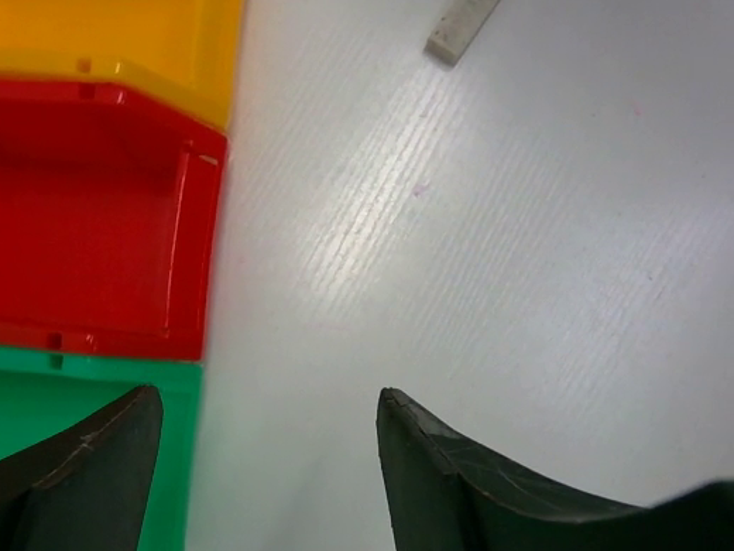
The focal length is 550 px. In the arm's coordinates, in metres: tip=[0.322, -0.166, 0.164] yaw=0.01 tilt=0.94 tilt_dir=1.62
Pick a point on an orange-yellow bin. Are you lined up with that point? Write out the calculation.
Orange-yellow bin: pixel (165, 44)
Where the gripper would land if lowered vertically: (296, 382)
Error right in the picture ≈ -0.075 m
Error up in the picture ≈ 0.198 m
Picture right, in the arm's axes = (cos(yaw), sin(yaw)) = (cos(0.01), sin(0.01)) = (1.000, 0.010)
Picture up, in the arm's axes = (-sin(yaw), cos(yaw)) = (-0.010, 1.000)
Move = error right × picture right + error up × picture up = -0.075 × (1.000, 0.010) + 0.198 × (-0.010, 1.000) = (-0.077, 0.197) m
New position = tip + move = (0.322, -0.166) + (-0.077, 0.197) = (0.245, 0.031) m
Distance to move = √((-0.077)² + 0.197²) = 0.212 m
Lined up (within 0.02 m)? 0.212 ≥ 0.02, so no
